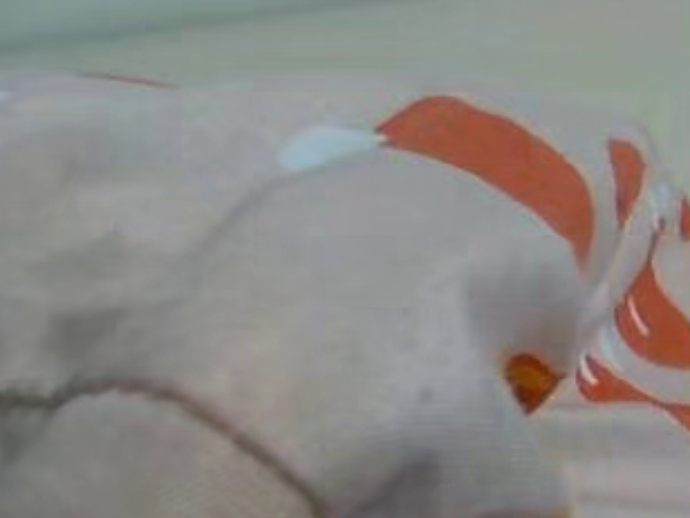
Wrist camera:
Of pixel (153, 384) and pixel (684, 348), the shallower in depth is pixel (153, 384).
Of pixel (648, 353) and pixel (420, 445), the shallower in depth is pixel (420, 445).
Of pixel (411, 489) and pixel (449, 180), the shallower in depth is pixel (411, 489).
